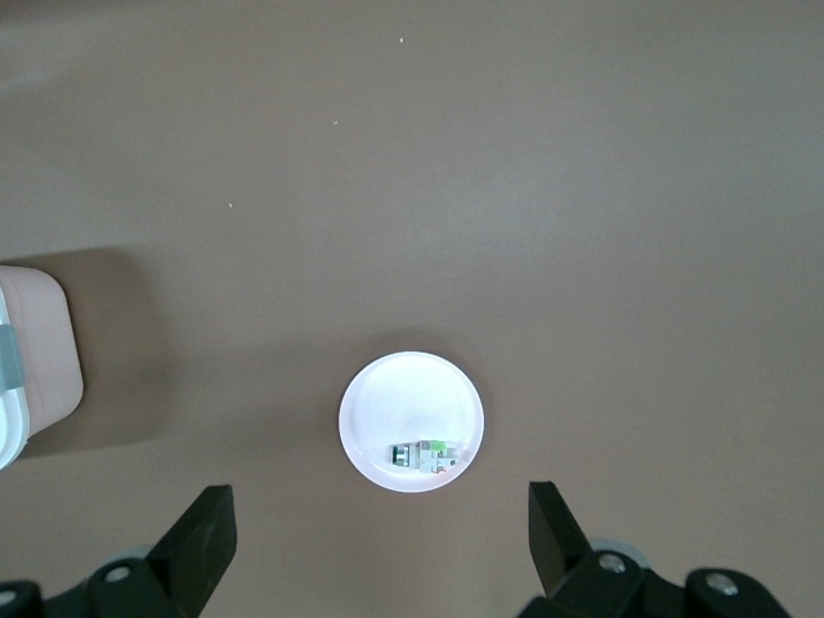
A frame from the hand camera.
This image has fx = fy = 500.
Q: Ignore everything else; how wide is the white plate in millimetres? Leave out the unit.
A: 185
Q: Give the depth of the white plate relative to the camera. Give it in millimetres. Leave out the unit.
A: 644
